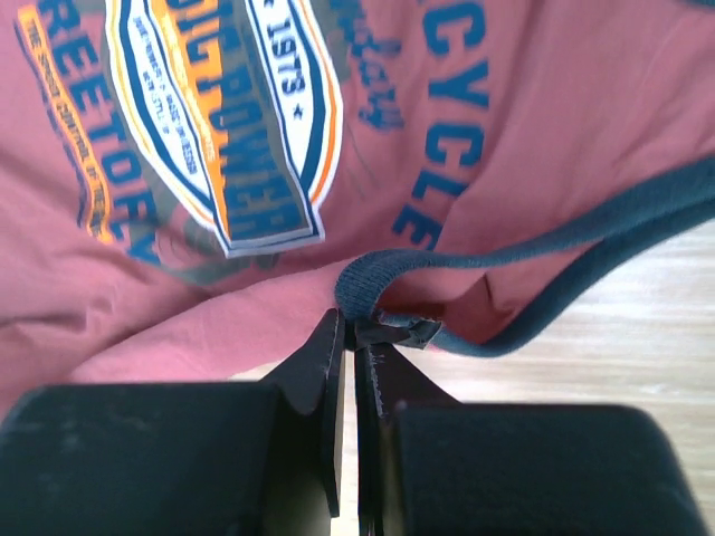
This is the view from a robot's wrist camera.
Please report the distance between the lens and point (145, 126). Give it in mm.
241 mm or so.
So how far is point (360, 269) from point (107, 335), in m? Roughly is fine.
Roughly 0.23 m.
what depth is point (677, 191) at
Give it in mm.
180 mm from the camera.
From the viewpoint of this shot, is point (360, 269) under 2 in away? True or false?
False
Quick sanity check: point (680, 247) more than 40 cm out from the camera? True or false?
False
